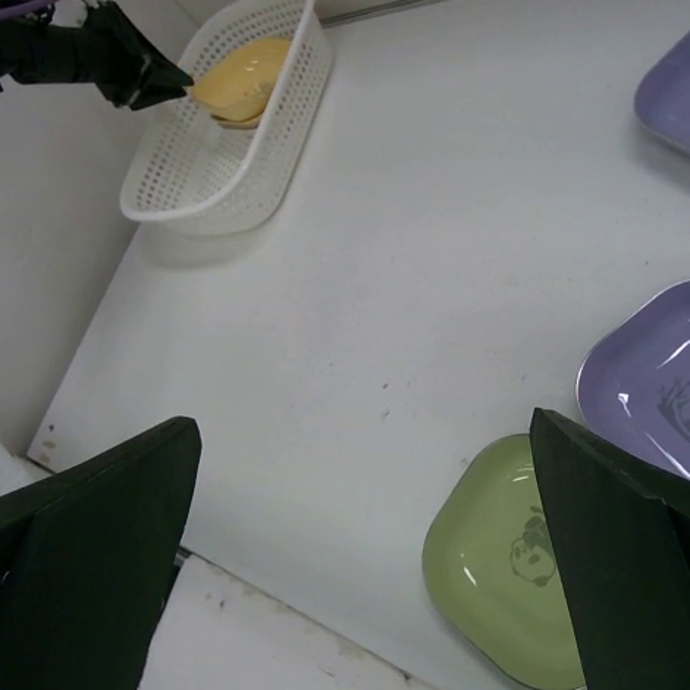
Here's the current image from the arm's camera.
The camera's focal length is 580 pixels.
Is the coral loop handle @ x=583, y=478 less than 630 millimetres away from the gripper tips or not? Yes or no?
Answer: I'd need a view that shows the coral loop handle, and this one doesn't.
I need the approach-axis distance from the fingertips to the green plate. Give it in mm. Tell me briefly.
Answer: 68 millimetres.
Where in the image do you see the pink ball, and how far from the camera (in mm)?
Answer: I can't answer that: there isn't a pink ball in the photo.
